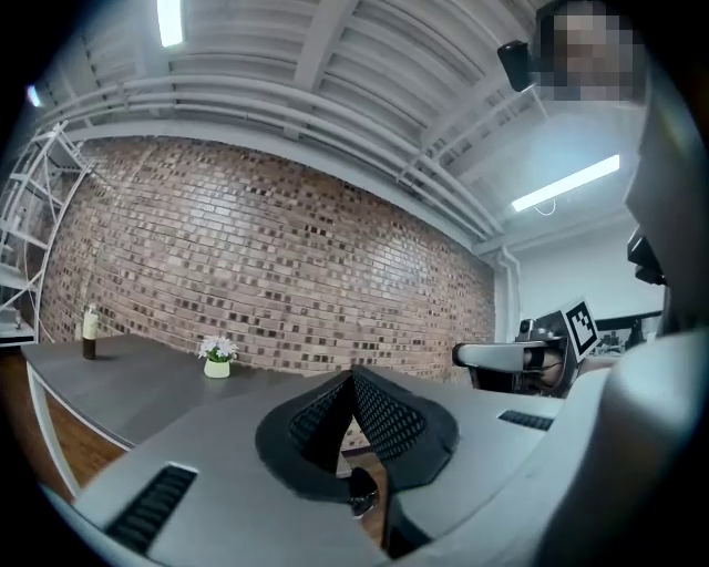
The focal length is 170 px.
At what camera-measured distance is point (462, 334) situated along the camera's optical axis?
1.81 m

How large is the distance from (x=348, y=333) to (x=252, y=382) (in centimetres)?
69.5

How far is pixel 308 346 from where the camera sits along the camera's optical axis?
104.9cm

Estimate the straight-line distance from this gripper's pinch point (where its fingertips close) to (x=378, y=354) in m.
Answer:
1.28

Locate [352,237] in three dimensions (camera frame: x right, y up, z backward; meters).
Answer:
(-0.008, 0.364, -1.327)

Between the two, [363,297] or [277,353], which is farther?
[363,297]

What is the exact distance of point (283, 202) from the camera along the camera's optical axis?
1118 mm

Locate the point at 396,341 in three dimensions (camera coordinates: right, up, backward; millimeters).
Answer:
(358, -505, -1356)

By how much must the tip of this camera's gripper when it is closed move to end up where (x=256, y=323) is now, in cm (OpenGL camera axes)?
(-60.8, -20.3, -82.2)

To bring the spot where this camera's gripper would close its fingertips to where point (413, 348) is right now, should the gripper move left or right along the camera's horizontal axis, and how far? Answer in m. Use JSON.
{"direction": "right", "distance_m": 0.542}

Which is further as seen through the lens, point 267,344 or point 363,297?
point 363,297

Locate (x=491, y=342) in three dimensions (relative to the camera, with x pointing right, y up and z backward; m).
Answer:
(2.238, -0.986, -2.189)

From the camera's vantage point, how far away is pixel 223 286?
875 mm

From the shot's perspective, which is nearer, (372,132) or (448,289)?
(372,132)

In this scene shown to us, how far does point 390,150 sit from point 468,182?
871 millimetres

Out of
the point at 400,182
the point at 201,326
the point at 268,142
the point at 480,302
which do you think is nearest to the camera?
the point at 201,326

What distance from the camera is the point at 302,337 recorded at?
41.07 inches

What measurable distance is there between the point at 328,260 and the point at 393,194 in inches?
42.21

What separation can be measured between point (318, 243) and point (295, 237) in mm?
172

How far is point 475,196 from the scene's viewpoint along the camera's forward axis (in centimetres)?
176.7

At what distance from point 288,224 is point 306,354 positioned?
91.2 cm

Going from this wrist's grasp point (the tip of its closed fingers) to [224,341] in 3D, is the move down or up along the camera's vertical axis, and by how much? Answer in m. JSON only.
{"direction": "down", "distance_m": 0.230}

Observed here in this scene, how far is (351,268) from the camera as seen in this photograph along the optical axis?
127.7cm

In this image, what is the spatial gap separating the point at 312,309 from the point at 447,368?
160.7cm

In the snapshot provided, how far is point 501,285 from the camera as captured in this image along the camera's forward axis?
94.05 inches

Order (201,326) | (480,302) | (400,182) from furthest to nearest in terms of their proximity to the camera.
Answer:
(480,302), (400,182), (201,326)

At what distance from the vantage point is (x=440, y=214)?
77.30 inches
